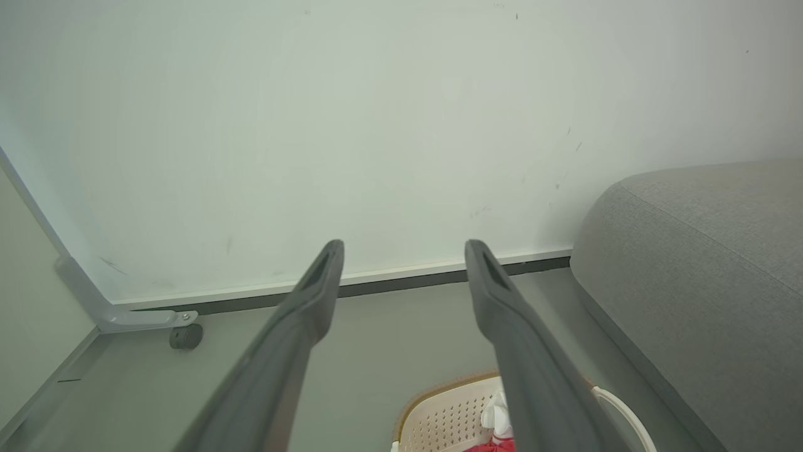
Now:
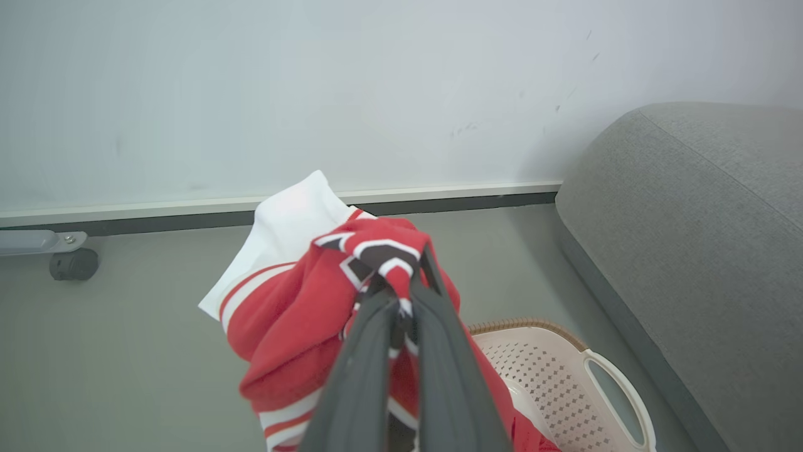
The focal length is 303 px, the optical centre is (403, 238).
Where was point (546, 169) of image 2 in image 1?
[558, 237]
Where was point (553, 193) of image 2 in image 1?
[568, 257]
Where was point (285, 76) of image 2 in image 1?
[342, 191]
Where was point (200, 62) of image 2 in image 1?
[287, 189]
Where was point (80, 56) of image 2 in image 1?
[211, 191]
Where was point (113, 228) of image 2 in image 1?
[214, 308]
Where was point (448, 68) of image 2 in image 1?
[459, 171]
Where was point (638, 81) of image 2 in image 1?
[623, 157]
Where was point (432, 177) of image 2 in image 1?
[458, 252]
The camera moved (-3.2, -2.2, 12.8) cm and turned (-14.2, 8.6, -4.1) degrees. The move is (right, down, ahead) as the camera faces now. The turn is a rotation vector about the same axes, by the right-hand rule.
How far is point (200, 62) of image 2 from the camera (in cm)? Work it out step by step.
Same point in image 1: (287, 189)
Lens distortion: too large to triangulate
Depth by eye ≈ 40.0 cm
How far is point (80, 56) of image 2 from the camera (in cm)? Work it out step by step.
Same point in image 1: (211, 191)
Lens distortion: too large to triangulate
Depth by eye ≈ 36.0 cm
